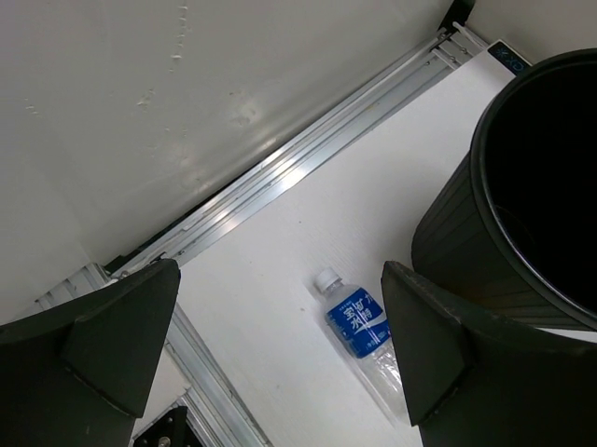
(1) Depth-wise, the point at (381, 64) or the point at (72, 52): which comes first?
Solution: The point at (72, 52) is nearer the lens.
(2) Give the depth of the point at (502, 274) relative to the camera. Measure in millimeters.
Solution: Depth: 289 millimeters.
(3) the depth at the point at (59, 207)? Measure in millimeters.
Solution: The camera is 390 millimeters from the point at (59, 207).
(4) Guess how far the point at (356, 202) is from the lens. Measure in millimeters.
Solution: 551 millimeters.
